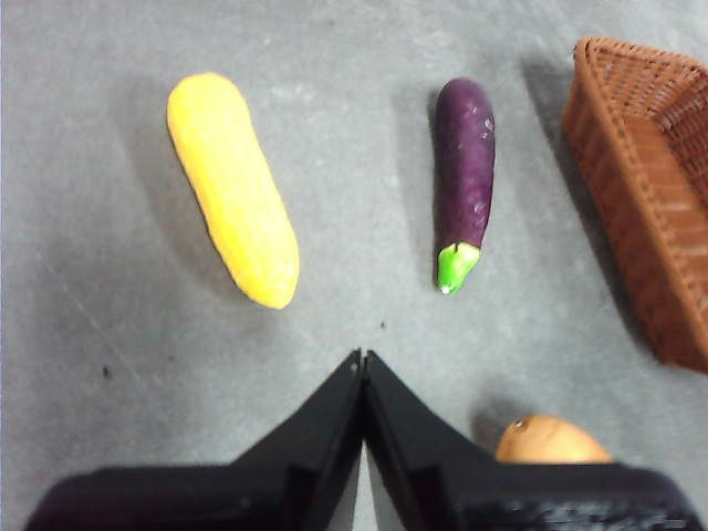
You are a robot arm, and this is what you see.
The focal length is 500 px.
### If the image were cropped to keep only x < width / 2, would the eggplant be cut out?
yes

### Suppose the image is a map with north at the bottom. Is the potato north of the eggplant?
yes

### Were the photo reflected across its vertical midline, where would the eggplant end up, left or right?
left

